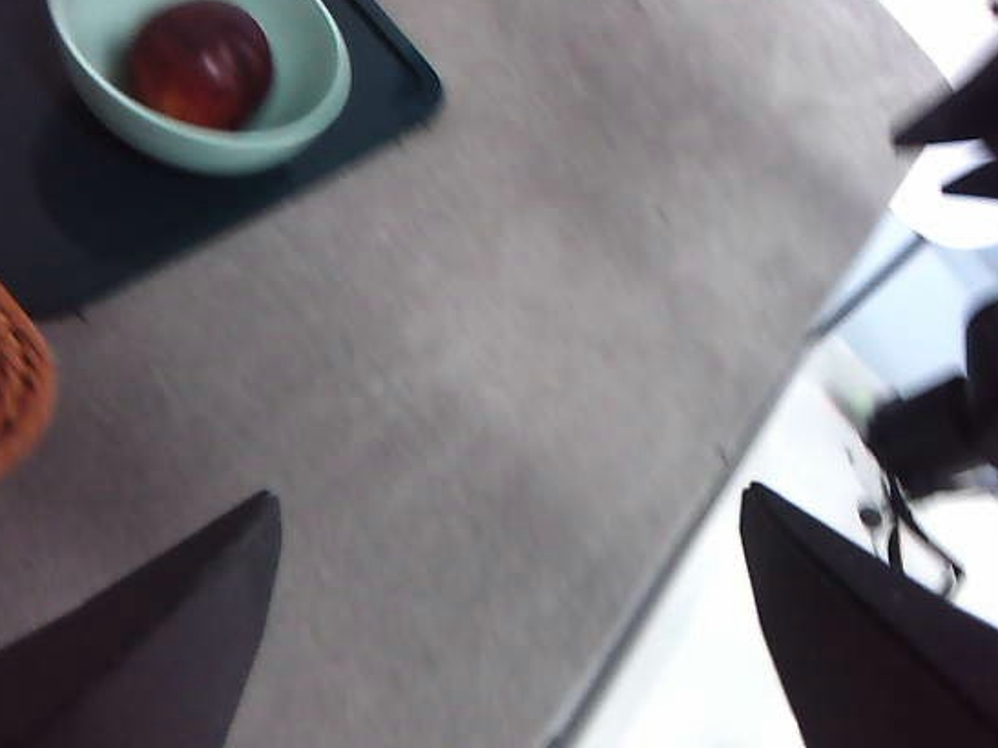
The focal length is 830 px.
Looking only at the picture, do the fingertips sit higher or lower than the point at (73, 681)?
The fingertips are higher in the picture.

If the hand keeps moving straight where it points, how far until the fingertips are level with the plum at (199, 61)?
26.0 cm ahead.

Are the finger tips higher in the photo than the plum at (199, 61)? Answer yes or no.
No.

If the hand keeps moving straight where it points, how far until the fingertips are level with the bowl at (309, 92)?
29.8 cm ahead.

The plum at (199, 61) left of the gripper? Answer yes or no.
yes

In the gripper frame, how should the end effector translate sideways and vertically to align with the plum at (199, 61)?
The gripper should go 13.3 cm to the left and 4.7 cm up.

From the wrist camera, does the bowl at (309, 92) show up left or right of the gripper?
The bowl at (309, 92)? left.

